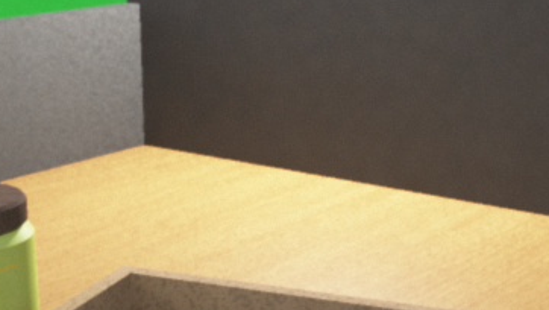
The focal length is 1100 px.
**What's the camera depth reading for the spot at (361, 210)? Give it in millimeters. No need to be exact. Say it as you would aloud.**
one thousand thirty-one millimetres

**Range to the spot at (370, 120)? Give it in millimeters. No need to be exact. Say it as you would aloud.**
one thousand one hundred seven millimetres

**Please tell me the depth of the spot at (486, 94) as seen from the camera. Give it in millimeters. No need to be exact. Say it as you would aloud.**
one thousand twenty-seven millimetres

**Which is nearest the camera out of the spot at (62, 284) and the spot at (478, 175)?**
the spot at (62, 284)

**Guess how far the spot at (26, 167) is from the lens. Give it in millimeters. No need to be exact. Say it as you would aloud.**
one thousand one hundred sixty-six millimetres

